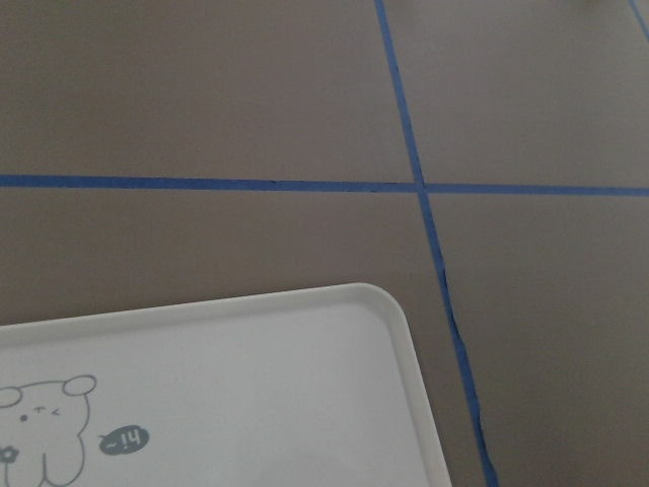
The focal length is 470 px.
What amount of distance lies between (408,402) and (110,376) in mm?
207

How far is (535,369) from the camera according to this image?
15.30 inches

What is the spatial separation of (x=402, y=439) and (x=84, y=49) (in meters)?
0.398

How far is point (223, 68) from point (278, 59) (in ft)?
0.175

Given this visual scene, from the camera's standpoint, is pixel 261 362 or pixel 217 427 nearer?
pixel 217 427

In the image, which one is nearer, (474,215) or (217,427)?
(217,427)

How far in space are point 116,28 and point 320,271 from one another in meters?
0.274

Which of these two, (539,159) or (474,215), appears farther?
(539,159)

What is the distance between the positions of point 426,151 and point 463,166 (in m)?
0.040

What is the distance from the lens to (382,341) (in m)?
0.361

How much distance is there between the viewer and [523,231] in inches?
17.30

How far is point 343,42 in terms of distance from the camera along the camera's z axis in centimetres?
46.9

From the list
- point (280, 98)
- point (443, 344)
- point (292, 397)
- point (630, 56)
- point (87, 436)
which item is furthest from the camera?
point (630, 56)

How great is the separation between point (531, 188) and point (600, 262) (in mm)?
95

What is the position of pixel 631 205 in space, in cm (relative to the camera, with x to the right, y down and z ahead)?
(32.0, -4.3, 49.1)

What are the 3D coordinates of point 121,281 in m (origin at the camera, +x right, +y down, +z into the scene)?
(-0.142, 0.025, 0.328)

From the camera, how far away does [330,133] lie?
424mm

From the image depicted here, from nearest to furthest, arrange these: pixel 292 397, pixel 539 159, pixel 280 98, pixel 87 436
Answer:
1. pixel 87 436
2. pixel 292 397
3. pixel 280 98
4. pixel 539 159

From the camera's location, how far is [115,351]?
1.014 feet

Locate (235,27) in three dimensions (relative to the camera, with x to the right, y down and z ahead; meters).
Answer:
(-0.083, -0.204, 0.440)

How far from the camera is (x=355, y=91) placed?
44.9cm

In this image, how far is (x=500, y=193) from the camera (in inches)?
17.70

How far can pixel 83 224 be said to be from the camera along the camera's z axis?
0.336m
